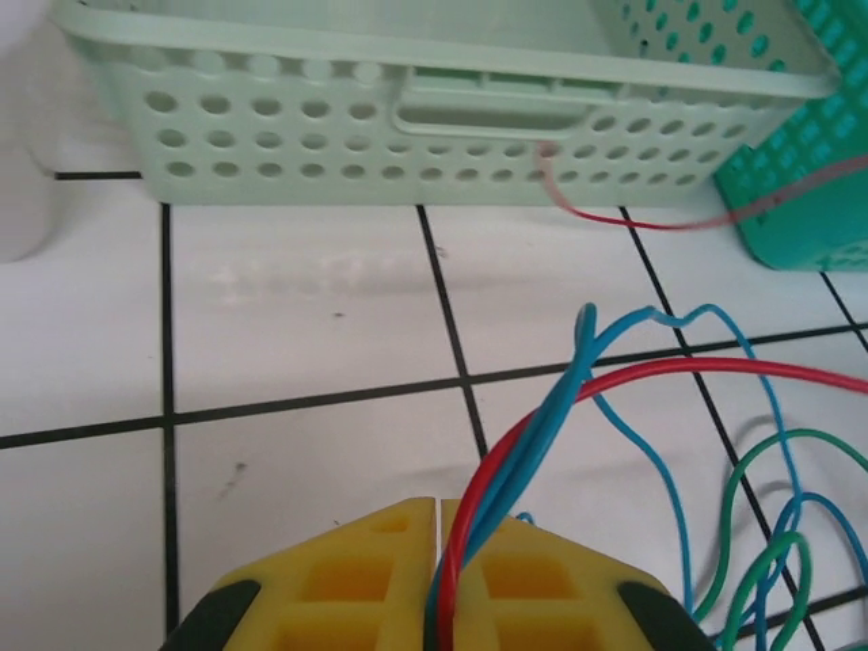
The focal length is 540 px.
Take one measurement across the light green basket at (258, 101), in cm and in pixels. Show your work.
True size: about 23.6 cm
Opposite edges: (103, 102), (803, 102)
Size in pixels = 803 - 103 = 700 px
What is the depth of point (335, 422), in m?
0.18
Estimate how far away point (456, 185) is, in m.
0.21
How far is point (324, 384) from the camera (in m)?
0.18
